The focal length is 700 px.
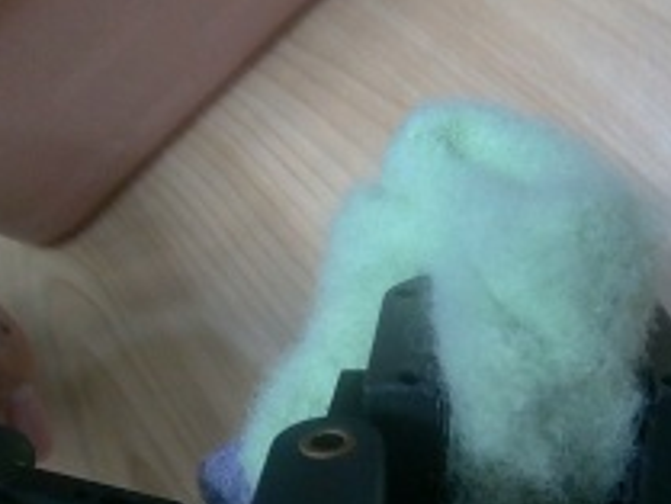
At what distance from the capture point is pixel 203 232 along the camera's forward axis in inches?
9.13

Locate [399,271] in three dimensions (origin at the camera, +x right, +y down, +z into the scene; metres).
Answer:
(0.009, 0.003, 0.093)

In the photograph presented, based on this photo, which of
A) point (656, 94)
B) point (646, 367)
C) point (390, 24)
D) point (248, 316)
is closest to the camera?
point (646, 367)

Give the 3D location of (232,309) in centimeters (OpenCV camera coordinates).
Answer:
(-2.9, 1.7, 21.0)

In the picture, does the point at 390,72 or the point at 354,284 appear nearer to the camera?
the point at 354,284

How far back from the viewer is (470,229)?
83 mm

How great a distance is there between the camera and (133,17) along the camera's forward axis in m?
0.23

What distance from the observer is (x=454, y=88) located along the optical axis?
0.20 meters

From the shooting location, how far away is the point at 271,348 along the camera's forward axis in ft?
0.64

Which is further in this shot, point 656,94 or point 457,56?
point 457,56

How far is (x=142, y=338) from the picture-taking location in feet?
0.74

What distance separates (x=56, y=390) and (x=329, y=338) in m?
0.17

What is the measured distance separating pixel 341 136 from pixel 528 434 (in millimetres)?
155

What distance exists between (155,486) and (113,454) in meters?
0.02

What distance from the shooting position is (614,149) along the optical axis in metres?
0.17

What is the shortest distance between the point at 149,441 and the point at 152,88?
0.373 ft

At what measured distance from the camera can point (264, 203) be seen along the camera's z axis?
22.3 cm

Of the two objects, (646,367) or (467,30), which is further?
(467,30)

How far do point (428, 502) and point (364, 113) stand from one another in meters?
0.16

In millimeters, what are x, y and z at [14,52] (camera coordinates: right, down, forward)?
(-88, -55, 215)

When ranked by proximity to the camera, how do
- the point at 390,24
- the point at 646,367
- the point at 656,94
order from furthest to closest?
the point at 390,24, the point at 656,94, the point at 646,367

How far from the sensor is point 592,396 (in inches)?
2.94

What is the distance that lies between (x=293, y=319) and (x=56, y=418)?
8.9 centimetres
